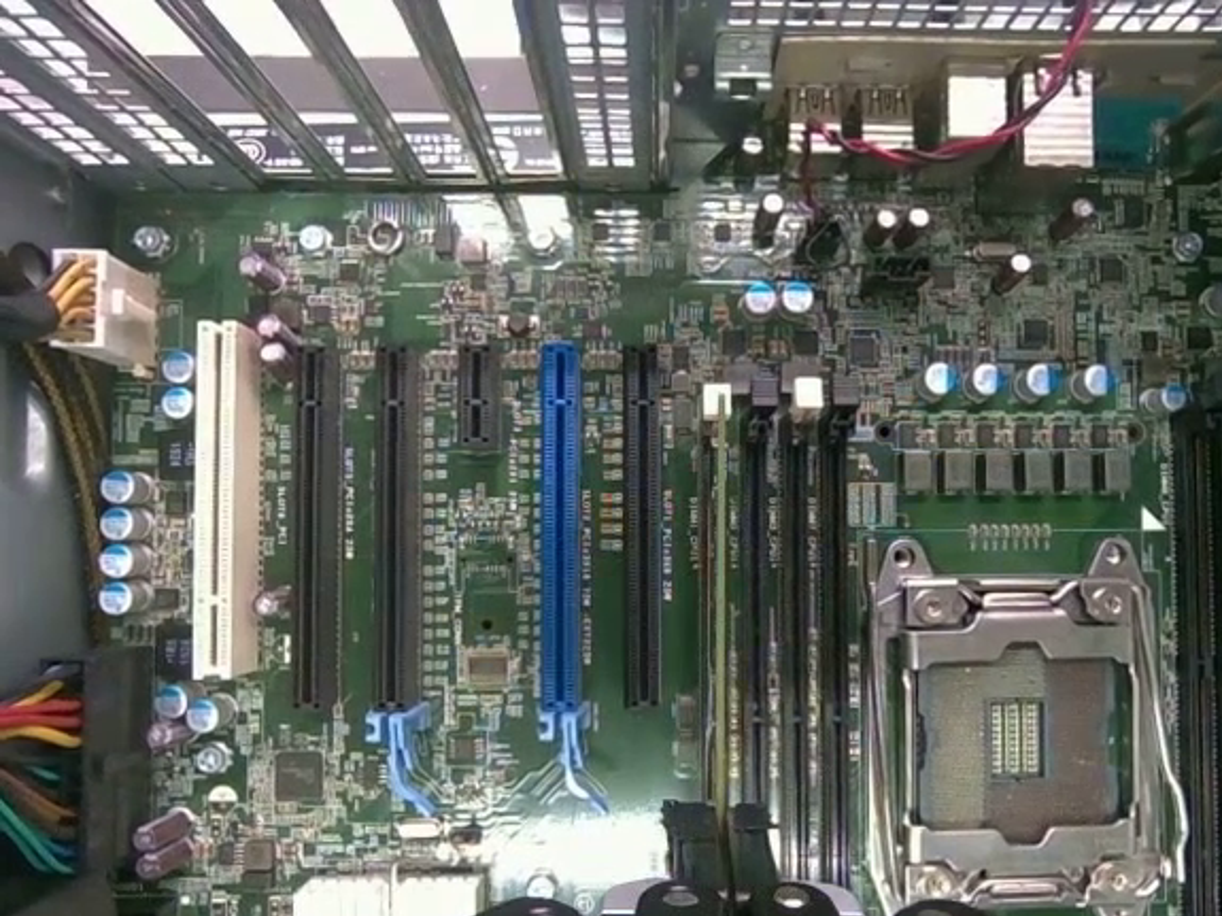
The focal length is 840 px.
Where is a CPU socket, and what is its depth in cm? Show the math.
Location: (1023, 785)
Opposite edges: (1024, 577), (1027, 905)
Size in the image = √((1027 - 1024)² + (905 - 577)²) = 328 px
Real size ≈ 8.5 cm
Depth = focal length · real size / size in the image = 840 · 8.5 / 328 = 21.8 cm
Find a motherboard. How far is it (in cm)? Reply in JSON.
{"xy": [829, 489], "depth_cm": 21.9}
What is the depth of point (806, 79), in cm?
20.3
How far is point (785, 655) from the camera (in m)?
0.22
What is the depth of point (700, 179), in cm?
22.4
